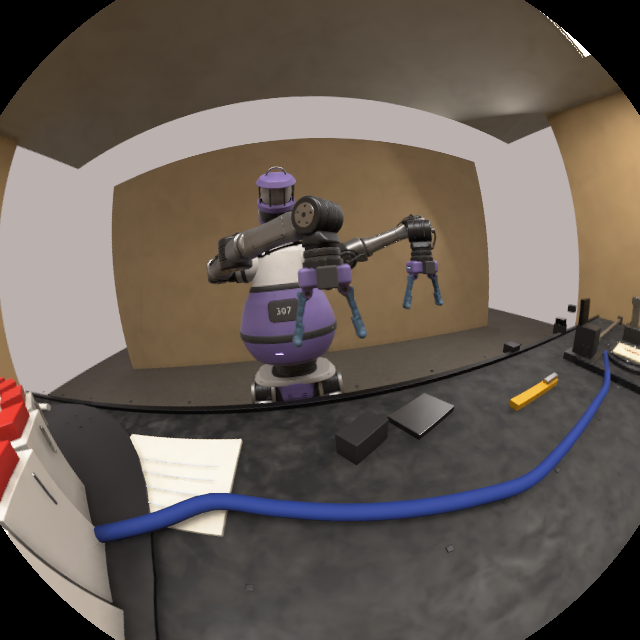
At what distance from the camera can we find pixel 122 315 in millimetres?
2586

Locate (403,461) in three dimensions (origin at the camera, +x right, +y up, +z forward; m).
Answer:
(0.141, -0.240, 0.319)

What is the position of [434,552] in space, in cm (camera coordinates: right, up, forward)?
(13.7, -27.8, 14.5)

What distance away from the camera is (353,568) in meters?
0.15

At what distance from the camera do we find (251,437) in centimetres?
41.8

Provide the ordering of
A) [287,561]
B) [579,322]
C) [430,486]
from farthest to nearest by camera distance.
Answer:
[579,322] > [430,486] > [287,561]

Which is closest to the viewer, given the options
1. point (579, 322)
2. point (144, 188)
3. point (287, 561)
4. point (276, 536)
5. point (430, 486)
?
point (287, 561)

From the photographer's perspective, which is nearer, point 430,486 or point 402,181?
point 430,486

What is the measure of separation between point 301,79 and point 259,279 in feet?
6.95

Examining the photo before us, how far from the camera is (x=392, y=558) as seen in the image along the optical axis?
0.15m

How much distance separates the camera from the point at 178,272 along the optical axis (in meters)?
2.61

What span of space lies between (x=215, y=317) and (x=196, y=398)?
3.792 feet

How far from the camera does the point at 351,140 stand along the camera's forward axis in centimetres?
250.1

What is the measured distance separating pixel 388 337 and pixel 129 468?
317.9cm

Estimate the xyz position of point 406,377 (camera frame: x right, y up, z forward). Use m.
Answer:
(0.865, -0.575, 2.130)

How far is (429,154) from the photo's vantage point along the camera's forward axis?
2643 millimetres

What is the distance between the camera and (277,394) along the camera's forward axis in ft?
3.50

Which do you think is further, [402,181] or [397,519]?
[402,181]

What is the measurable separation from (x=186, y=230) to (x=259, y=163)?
51.40 inches

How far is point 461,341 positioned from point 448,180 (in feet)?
8.29

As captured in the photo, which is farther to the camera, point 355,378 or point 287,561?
point 355,378

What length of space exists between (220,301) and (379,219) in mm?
2358

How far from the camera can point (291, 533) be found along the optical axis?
0.21 metres
